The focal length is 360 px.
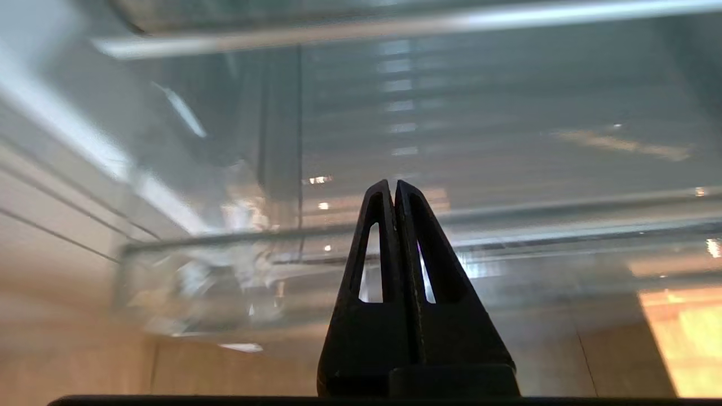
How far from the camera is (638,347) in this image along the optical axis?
98.2 centimetres
